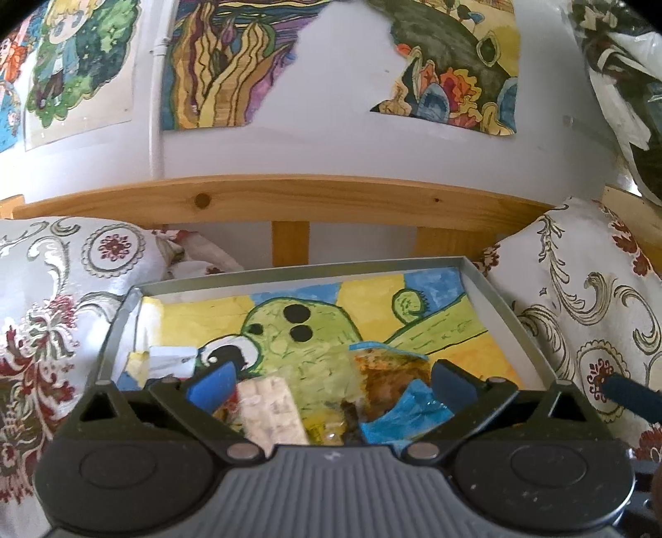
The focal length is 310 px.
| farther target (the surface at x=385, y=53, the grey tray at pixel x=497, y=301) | surface at x=385, y=53 |
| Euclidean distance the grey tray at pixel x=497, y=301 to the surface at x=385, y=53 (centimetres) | 34.5 |
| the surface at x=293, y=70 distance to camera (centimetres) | 32.3 |
